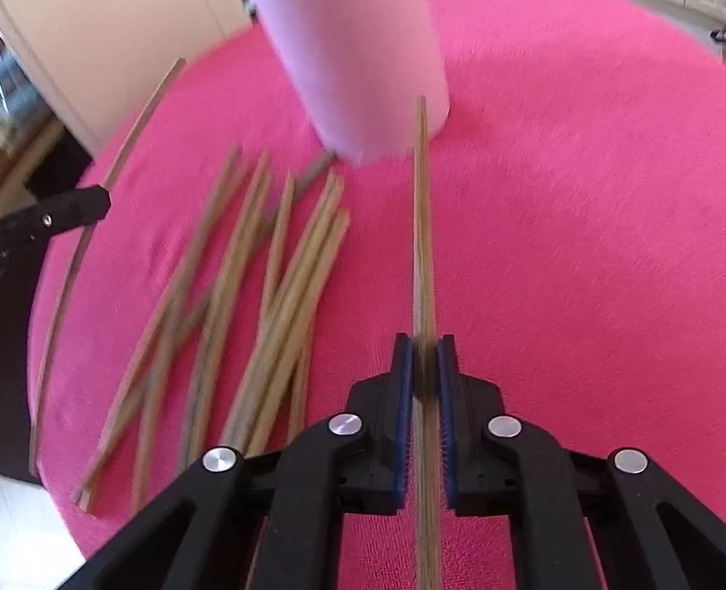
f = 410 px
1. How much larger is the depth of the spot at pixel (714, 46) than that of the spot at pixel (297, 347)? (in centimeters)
78.0 cm.
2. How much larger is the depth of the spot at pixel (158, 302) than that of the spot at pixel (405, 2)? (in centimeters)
7.5 cm.
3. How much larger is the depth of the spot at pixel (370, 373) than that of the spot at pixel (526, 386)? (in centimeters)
2.2 cm.
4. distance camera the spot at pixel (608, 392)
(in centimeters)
12.5 cm.
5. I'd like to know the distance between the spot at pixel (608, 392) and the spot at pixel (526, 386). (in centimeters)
3.1 cm.
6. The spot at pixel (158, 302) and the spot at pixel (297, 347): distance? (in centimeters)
9.6 cm.
